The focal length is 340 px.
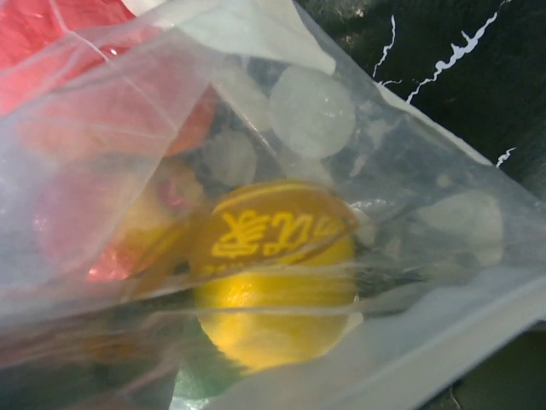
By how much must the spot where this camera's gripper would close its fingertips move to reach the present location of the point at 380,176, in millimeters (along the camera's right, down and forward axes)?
(41, -31, -25)

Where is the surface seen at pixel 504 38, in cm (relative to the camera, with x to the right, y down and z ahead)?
(6.8, -5.1, 9.9)

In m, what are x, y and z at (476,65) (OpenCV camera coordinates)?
(0.063, -0.045, 0.104)

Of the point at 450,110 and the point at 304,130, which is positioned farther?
the point at 304,130

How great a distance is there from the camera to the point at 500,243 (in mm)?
119

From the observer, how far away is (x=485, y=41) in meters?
0.101

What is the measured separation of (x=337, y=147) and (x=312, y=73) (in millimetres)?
31

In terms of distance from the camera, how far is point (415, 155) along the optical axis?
0.399 ft

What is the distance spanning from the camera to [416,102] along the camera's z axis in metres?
0.117

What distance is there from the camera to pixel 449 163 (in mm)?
119

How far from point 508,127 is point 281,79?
82mm

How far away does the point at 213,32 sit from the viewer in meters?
0.140

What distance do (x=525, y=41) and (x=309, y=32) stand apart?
6.9cm

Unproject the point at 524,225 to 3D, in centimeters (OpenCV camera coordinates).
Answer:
(8.7, 0.6, 11.5)

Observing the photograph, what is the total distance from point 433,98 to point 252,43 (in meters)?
0.074

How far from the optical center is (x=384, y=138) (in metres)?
0.124

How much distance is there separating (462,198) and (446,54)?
0.050m

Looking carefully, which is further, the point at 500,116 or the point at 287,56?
the point at 287,56

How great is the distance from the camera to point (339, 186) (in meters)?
0.126

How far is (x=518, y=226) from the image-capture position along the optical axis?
11.6cm

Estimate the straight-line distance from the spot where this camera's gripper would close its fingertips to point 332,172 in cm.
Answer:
4.6

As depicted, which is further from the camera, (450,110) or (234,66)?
(234,66)

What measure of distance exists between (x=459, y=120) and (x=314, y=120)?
5.1cm
